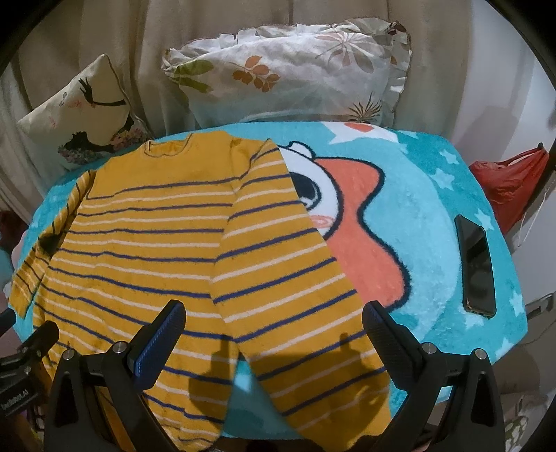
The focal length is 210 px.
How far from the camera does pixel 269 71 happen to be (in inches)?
11.26

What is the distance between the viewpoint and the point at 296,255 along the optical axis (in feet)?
0.718

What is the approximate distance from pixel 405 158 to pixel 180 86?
0.445 metres

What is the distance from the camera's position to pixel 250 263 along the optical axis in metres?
0.208

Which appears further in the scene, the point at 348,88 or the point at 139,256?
the point at 348,88

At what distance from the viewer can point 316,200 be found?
0.271m

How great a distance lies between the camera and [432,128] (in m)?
0.369

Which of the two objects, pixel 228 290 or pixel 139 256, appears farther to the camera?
pixel 139 256

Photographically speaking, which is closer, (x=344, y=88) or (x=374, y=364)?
(x=374, y=364)

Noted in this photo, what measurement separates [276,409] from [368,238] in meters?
0.209

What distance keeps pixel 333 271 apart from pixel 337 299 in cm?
3.0

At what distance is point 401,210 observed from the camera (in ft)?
0.830

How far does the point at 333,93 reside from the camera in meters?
0.320

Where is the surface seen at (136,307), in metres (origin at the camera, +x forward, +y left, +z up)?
(0.199, 0.159, -0.079)

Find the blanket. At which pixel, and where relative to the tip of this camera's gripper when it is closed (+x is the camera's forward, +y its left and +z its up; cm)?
(417, 226), offset (11.0, -19.0, 5.3)

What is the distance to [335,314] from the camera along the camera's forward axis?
0.614ft

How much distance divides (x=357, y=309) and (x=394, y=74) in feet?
1.392

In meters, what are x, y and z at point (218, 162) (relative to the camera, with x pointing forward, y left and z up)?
(0.310, 0.087, 0.119)
